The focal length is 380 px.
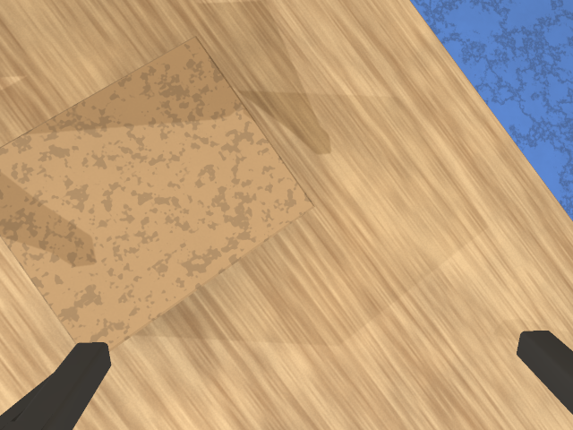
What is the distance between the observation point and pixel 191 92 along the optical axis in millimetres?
145

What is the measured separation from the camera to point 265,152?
5.79 inches

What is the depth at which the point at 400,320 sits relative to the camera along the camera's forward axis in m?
0.20

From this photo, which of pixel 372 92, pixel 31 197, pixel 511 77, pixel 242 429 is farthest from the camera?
pixel 511 77

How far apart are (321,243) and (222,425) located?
99mm

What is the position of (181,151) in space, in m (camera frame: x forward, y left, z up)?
(0.142, 0.039, 0.023)

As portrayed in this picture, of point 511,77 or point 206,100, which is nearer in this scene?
point 206,100

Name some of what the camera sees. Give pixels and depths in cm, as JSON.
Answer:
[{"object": "box", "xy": [142, 195], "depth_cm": 13.9}]

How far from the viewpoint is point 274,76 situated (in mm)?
203

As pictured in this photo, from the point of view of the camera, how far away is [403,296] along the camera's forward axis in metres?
0.20

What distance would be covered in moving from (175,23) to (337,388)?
203 millimetres

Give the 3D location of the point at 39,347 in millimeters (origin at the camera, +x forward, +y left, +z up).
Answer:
(175, 112, -60)

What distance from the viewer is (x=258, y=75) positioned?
0.20 metres

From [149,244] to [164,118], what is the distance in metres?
0.05

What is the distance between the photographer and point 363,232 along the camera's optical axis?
0.663ft

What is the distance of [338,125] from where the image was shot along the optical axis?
206mm

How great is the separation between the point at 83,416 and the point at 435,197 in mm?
203

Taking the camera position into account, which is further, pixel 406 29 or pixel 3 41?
pixel 406 29
